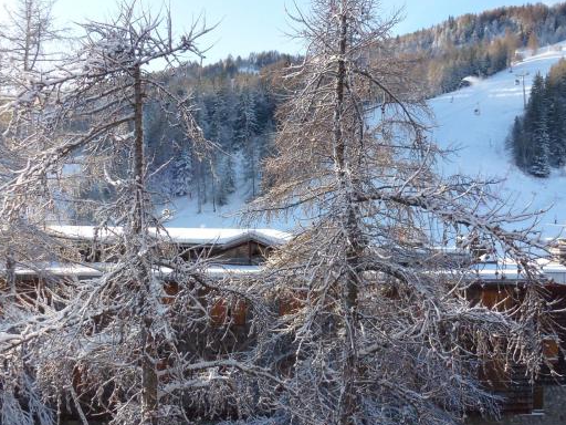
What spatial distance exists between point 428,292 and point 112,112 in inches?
121

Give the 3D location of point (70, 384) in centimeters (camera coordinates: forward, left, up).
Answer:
(441, 178, -143)

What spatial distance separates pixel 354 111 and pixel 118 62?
2.29m

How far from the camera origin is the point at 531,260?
13.4 ft

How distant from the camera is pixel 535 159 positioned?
57.8 metres

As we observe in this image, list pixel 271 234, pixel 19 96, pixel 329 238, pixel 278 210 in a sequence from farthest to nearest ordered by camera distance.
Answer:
1. pixel 271 234
2. pixel 278 210
3. pixel 329 238
4. pixel 19 96

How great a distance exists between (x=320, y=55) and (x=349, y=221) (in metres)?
1.79

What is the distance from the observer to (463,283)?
5.01 m

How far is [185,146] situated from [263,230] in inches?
375

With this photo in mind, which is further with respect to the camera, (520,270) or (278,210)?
(278,210)

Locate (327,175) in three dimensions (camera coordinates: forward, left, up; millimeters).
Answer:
(5696, -469, 394)

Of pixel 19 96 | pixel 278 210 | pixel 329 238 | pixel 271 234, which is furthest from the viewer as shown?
pixel 271 234

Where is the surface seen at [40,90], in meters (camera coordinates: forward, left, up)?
(3.92, 1.82, 0.92)

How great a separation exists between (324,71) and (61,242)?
7.05 m

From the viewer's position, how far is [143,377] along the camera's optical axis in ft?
15.3

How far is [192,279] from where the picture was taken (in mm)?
4625

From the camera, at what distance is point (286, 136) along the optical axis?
20.4ft

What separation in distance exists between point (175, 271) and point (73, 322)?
34.6 inches

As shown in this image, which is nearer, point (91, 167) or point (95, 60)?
point (95, 60)

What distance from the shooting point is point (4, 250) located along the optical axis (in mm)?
8857

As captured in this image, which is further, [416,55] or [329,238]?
[416,55]

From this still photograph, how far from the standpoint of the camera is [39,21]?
12.5m

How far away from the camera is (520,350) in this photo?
14.6ft
